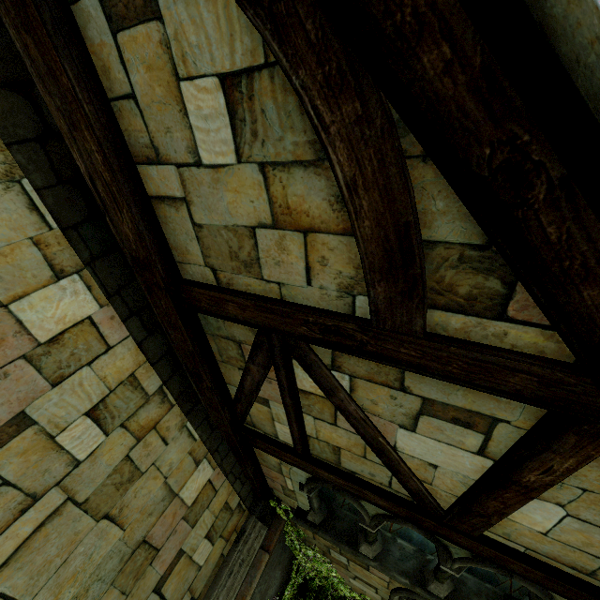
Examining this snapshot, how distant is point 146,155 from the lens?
2.06m

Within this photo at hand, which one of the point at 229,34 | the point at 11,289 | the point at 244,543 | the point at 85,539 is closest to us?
the point at 229,34

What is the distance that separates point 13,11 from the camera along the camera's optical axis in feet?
5.34

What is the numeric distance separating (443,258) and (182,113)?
167 centimetres

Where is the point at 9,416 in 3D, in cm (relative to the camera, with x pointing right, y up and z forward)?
(-210, -84, 217)

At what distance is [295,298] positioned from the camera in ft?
7.22

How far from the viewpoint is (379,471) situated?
3135mm

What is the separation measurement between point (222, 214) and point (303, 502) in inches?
194

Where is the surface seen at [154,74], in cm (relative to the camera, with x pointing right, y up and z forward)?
(-81, 126, 168)

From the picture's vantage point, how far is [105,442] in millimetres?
2812

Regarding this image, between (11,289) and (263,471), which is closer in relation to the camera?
(11,289)

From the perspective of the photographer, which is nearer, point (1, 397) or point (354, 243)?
point (354, 243)

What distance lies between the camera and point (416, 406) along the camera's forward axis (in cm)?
228

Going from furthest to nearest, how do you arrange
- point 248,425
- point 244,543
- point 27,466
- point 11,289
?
point 244,543 > point 248,425 > point 27,466 > point 11,289

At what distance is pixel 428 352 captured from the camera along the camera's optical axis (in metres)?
1.83

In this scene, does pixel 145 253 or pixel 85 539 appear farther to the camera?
pixel 85 539

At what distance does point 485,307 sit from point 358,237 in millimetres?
757

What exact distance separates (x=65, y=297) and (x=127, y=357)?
802 mm

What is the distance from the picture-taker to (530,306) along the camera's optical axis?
147cm

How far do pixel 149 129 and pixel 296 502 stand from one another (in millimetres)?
5618

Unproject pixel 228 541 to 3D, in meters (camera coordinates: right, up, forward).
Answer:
(-1.13, -3.82, 4.75)

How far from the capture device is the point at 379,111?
124 centimetres

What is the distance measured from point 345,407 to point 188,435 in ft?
7.19
